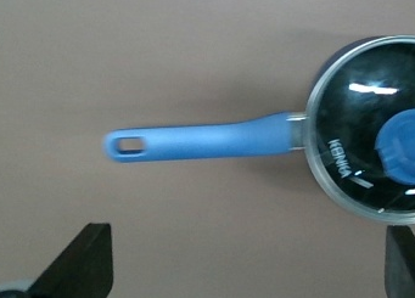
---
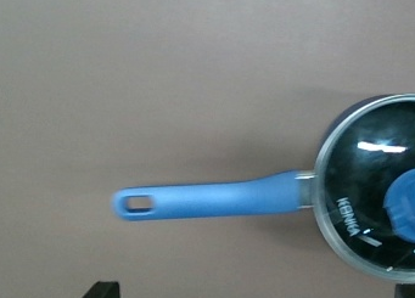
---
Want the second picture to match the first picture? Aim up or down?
Down.
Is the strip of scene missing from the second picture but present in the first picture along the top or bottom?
Bottom.
